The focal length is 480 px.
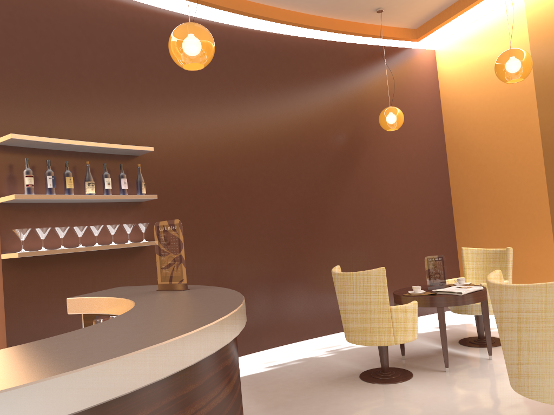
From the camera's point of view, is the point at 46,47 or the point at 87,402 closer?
the point at 87,402

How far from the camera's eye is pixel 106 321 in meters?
1.84

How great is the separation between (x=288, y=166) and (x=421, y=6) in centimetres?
259

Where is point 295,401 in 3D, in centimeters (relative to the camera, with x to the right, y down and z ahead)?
(15, 158, 392)

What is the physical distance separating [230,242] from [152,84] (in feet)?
5.98

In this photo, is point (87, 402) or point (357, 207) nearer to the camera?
point (87, 402)

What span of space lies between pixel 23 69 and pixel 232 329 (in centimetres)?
322

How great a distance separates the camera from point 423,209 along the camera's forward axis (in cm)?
658

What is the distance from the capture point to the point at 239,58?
217 inches

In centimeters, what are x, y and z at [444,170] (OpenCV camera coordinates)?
(236, -52, 678)

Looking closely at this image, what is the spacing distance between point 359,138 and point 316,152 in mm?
697

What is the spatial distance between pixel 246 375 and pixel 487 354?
7.83 feet

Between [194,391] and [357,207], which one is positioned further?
[357,207]

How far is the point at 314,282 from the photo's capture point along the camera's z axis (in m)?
5.76

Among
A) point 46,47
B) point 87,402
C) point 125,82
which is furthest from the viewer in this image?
point 125,82

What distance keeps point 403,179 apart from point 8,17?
15.8 feet

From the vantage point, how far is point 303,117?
19.4 ft

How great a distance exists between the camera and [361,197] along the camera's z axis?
6.20 metres

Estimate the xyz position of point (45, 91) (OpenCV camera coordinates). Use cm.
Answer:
(-193, -97, 399)

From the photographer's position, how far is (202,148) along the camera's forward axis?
5.10 metres

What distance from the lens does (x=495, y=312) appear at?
283cm

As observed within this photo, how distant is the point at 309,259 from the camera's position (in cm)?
576

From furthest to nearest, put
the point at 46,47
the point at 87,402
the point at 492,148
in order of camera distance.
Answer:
the point at 492,148 → the point at 46,47 → the point at 87,402
